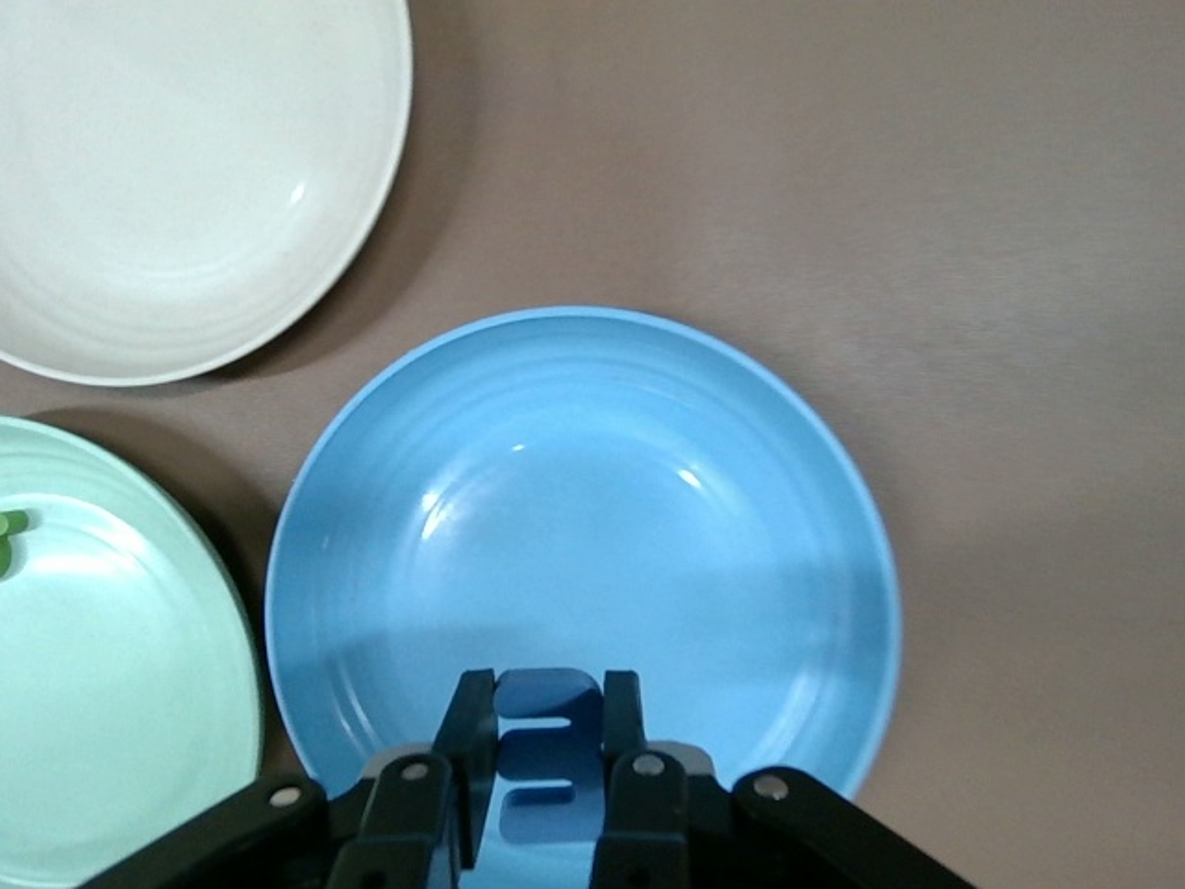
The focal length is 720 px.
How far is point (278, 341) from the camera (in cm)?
25.7
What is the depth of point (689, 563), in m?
0.241
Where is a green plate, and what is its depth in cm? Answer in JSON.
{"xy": [130, 675], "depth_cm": 26.4}
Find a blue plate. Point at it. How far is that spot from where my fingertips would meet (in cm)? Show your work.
Where the fingertips would meet: at (549, 708), depth ≈ 16.4 cm
Blue plate: at (586, 489), depth ≈ 24.3 cm
Forward = object depth − fingertip depth = 24.3 − 16.4 = 7.9 cm
Right of the fingertips ≈ 0.7 cm
Down from the fingertips ≈ -4.5 cm
Total distance = √(forward² + right² + down²) = √(7.9² + 0.7² + (-4.5)²) = 9.1 cm
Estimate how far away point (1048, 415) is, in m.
0.233
